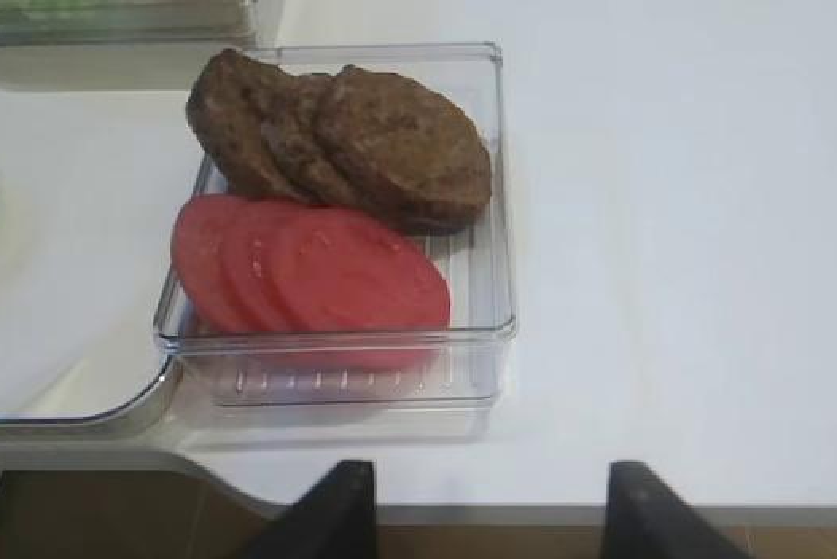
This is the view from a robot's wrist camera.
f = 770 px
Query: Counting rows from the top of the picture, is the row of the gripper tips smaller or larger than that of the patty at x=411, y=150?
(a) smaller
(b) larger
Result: (b)
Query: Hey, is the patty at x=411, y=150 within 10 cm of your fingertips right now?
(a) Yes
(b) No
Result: (b)
